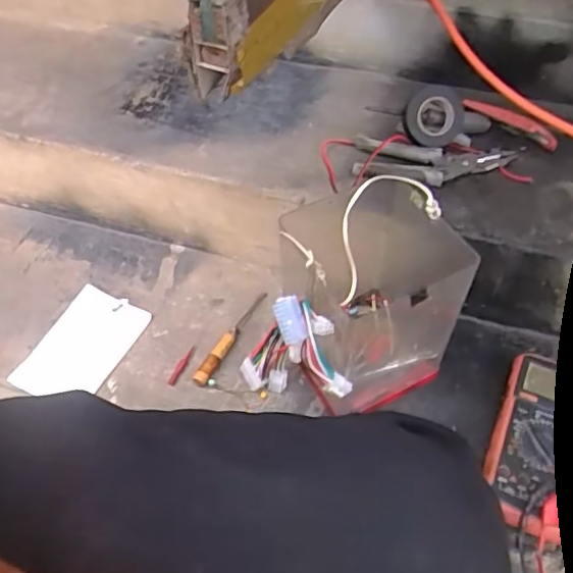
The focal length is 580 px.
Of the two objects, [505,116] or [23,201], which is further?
[23,201]

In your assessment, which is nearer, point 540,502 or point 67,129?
point 540,502

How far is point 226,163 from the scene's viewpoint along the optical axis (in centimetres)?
67.7

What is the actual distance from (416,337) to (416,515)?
29.3 cm

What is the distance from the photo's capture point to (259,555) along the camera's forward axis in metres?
0.254

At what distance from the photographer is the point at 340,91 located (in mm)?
767

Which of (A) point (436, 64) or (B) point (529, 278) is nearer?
(B) point (529, 278)

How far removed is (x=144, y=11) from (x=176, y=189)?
0.300 metres

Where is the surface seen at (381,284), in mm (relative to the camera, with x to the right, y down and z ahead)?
(114, -2, 689)

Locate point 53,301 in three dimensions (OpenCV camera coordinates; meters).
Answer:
(-0.292, 0.019, 0.722)

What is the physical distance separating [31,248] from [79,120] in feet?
0.610

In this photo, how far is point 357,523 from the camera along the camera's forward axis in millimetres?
252

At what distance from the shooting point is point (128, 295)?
732 millimetres

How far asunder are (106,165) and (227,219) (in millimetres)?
163

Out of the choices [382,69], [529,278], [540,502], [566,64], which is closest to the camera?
[540,502]

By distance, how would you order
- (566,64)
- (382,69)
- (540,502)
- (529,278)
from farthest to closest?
(382,69)
(566,64)
(529,278)
(540,502)

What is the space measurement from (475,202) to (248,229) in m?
0.264

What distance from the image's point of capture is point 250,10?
0.434m

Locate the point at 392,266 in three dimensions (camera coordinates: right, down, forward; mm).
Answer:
(123, -23, 672)

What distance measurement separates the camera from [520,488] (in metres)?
0.539

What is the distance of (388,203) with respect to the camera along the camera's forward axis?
24.17 inches

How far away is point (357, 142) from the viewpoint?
67.8 cm

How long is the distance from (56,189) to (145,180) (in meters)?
0.151
